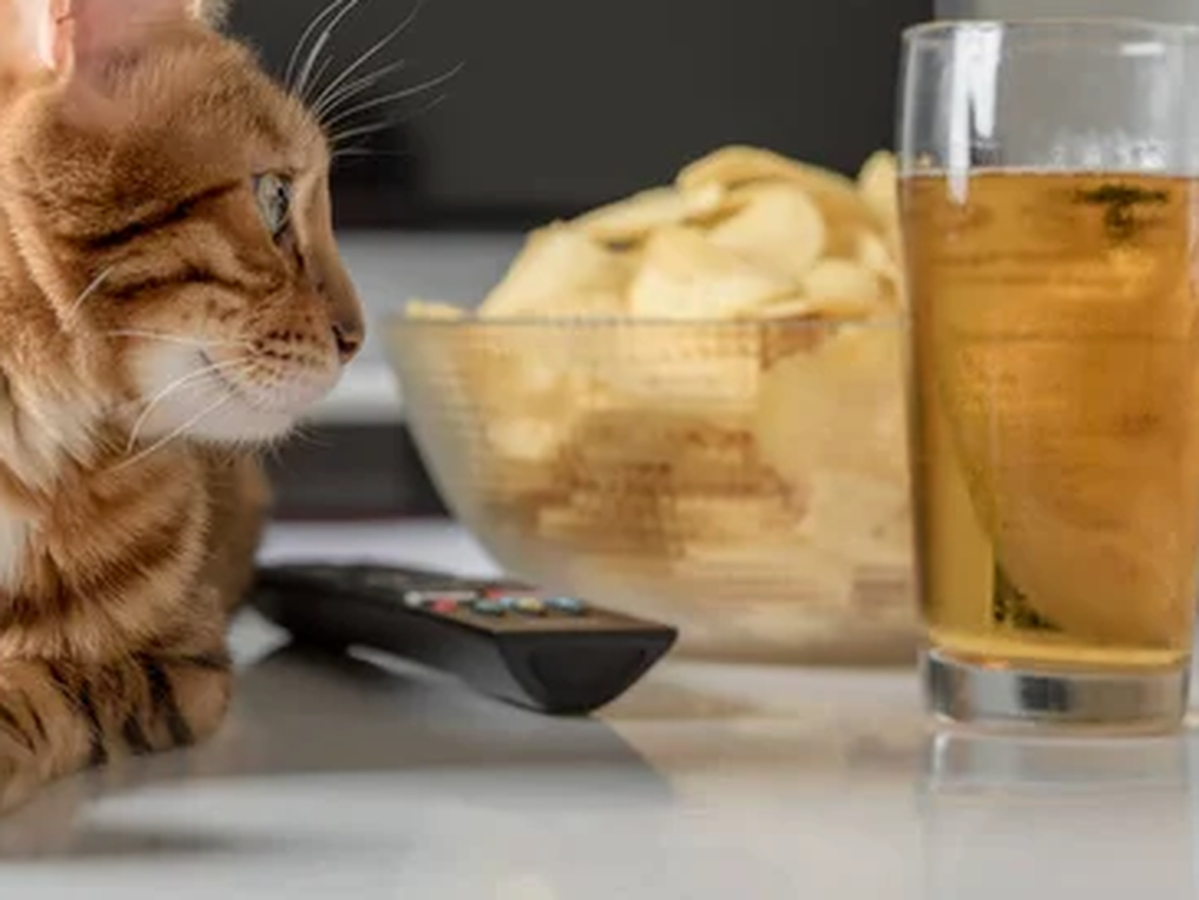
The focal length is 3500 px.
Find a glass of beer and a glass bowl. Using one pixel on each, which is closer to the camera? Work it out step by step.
Glass of beer: pixel (1059, 362), depth ≈ 79.5 cm
Glass bowl: pixel (684, 468), depth ≈ 91.1 cm
Compare the depths: 79.5 < 91.1
Closer: glass of beer
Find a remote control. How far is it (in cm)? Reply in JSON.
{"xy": [468, 629], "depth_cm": 83.8}
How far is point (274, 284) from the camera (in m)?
0.805
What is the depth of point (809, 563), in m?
0.904
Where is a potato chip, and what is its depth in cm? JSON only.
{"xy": [698, 280], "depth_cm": 92.6}
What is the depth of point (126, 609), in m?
0.811
